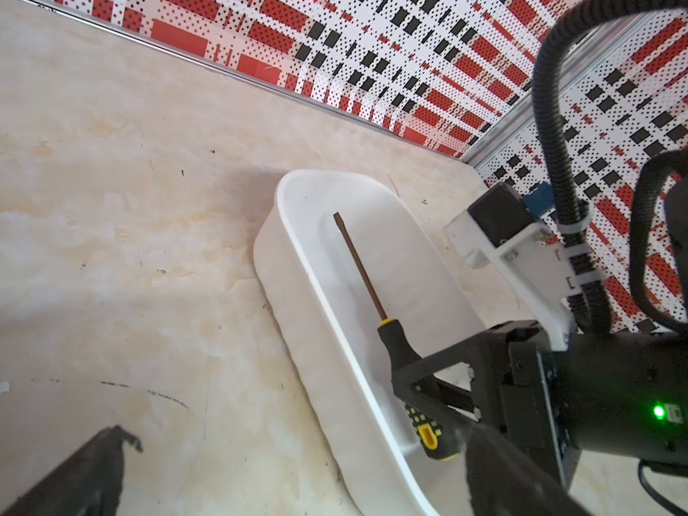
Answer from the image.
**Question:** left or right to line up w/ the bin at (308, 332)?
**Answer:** right

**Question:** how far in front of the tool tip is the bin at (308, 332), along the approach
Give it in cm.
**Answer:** 11.8

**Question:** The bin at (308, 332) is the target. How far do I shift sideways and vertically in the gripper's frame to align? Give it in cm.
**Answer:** right: 1.2, down: 6.1

